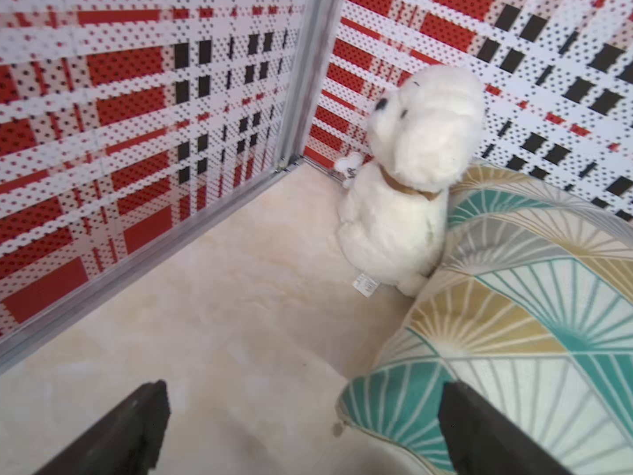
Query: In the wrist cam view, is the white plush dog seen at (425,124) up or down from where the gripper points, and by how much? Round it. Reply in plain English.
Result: Shift 0.05 m up to line up.
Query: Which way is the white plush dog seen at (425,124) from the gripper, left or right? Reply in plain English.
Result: Should be right.
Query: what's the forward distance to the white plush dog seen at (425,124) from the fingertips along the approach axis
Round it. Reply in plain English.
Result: 0.21 m from the fingertips.
